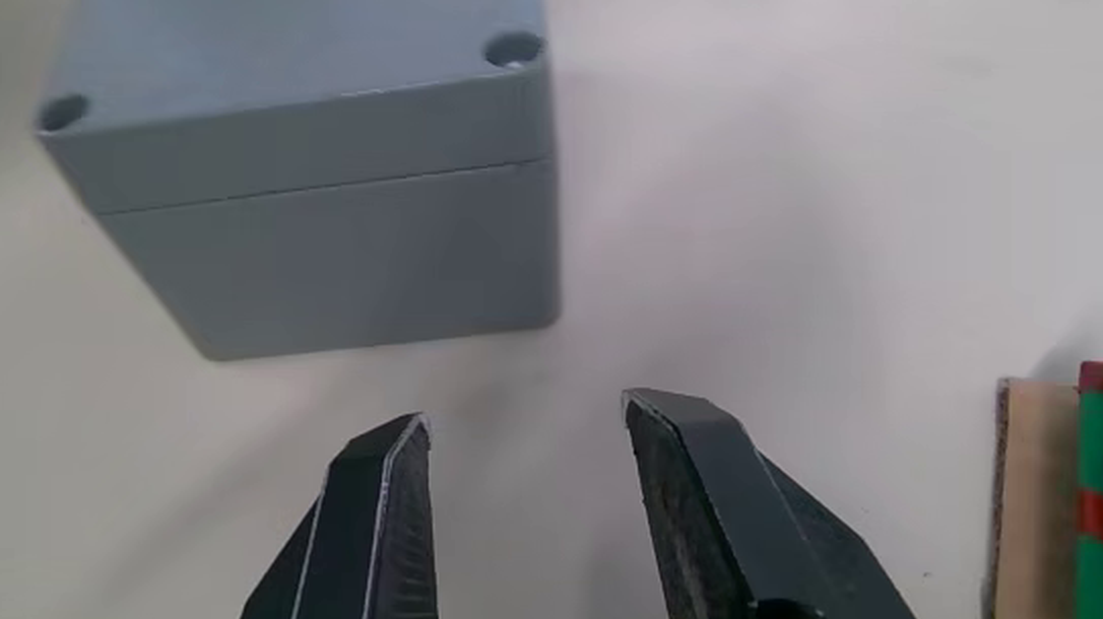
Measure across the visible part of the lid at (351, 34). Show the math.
Real size ≈ 6.8 cm
Edges: (62, 55), (540, 21)
Size in the image = √((540 - 62)² + (55 - 21)²) = 479 px
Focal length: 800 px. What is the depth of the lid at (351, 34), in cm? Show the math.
Distance from the camera = focal length · real size / size in the image = 800 · 6.8 / 479 = 11.4 cm
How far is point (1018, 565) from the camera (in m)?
0.115
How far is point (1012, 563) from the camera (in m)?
0.115
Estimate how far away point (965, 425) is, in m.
0.128
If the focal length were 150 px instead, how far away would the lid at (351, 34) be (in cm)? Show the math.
Distance from the camera = focal length · real size / size in the image = 150 · 6.8 / 479 = 2.1 cm
